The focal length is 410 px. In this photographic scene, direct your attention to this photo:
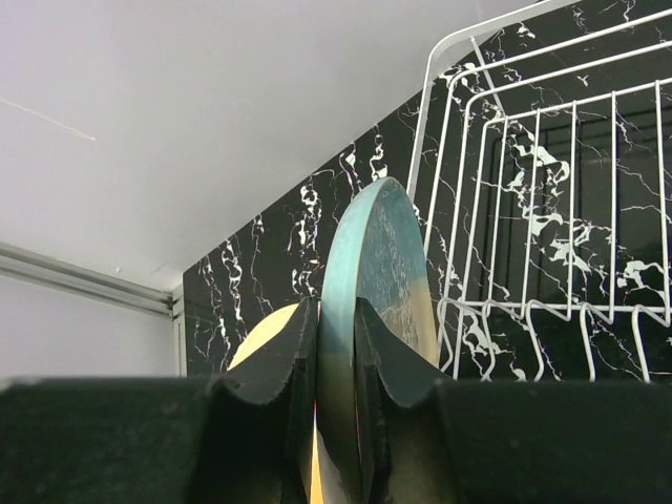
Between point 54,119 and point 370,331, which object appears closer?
point 370,331

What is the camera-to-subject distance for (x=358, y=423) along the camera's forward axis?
98 millimetres

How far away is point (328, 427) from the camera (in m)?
0.114

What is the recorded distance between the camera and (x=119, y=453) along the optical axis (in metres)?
0.030

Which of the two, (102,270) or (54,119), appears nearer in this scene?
(54,119)

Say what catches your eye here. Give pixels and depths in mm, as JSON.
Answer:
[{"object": "cream-blue plate", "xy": [380, 263], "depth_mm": 196}]

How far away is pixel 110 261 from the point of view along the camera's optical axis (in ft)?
2.018

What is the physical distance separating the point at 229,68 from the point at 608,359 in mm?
436

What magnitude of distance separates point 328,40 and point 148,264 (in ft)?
1.414

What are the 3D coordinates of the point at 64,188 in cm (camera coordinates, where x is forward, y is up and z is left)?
(49.0, 8.2, 33.2)

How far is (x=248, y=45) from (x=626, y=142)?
0.364 m

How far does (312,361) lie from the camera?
0.099 metres

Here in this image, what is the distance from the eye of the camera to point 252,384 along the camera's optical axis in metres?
0.075

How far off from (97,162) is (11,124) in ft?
0.274

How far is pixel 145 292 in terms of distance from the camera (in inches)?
26.85

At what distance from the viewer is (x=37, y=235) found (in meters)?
0.536

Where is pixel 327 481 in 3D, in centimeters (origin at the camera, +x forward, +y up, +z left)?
(11.4, -6.3, 0.4)

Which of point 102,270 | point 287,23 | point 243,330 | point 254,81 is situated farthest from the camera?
point 102,270
